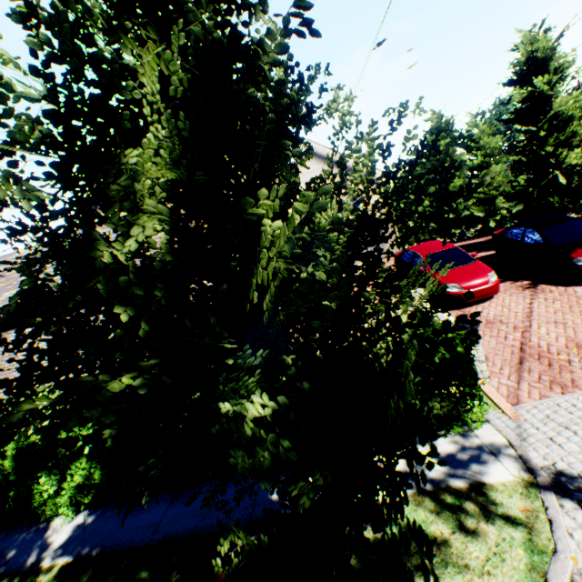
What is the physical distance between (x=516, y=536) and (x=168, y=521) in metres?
5.22

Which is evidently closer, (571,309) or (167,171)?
(167,171)

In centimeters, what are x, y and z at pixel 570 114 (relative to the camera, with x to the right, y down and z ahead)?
(1408, -891, 1466)

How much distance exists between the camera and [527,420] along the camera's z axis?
5105 mm

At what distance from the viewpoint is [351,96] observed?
2.46 metres

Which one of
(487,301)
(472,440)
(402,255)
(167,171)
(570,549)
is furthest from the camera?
(402,255)

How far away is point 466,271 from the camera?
32.2 ft

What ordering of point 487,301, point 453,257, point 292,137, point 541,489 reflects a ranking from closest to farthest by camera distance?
point 292,137 < point 541,489 < point 487,301 < point 453,257

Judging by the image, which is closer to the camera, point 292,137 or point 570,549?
point 292,137

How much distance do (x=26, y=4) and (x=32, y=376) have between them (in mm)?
1655

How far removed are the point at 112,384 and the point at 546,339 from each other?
9.05 meters

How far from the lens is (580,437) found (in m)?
4.43

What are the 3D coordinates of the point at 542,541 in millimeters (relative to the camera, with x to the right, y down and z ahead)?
(2820, 2810, 3264)

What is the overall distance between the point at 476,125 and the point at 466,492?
80.8 feet

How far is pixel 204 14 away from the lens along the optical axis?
1657mm

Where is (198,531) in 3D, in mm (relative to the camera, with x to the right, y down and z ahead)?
(-1499, 3907, 4727)

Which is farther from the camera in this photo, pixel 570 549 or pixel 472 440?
pixel 472 440

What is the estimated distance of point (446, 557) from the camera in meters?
3.38

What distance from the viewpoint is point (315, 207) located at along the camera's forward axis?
1265 millimetres

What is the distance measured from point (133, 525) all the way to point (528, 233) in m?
14.2

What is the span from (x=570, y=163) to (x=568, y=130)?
5.54ft

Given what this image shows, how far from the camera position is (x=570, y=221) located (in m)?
10.0

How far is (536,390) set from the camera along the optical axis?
575 centimetres
